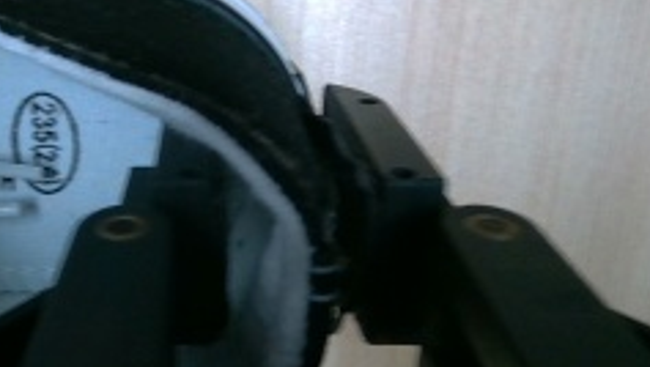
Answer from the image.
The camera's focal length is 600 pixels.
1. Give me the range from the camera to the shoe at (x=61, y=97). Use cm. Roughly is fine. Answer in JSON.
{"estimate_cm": 10}
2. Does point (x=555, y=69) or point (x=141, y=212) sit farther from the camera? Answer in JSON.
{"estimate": "point (x=555, y=69)"}
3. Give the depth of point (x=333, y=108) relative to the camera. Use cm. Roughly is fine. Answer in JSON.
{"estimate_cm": 11}
